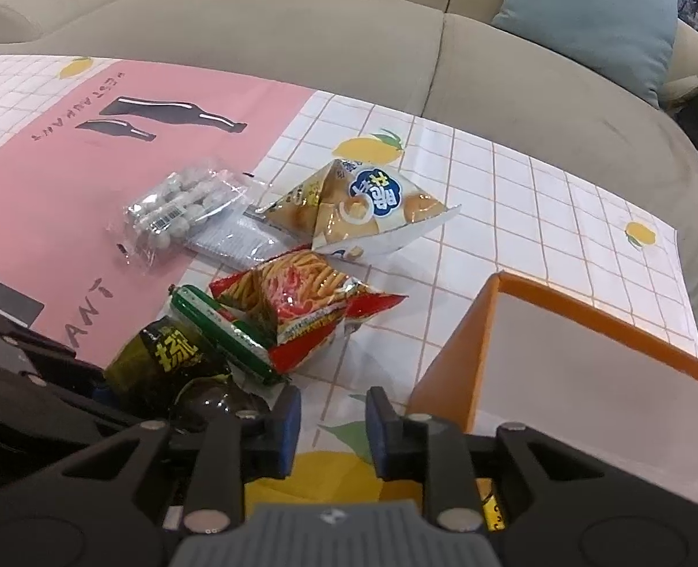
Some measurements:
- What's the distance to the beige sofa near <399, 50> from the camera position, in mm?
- I'd say 611 mm.
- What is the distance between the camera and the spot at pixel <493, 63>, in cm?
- Around 64.8 cm.
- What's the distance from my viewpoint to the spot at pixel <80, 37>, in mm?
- I'd say 535 mm.
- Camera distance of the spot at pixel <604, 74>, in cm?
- Estimated at 77.9 cm.
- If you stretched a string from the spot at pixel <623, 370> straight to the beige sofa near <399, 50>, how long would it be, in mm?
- Around 598 mm.
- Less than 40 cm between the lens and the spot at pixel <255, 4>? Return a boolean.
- false
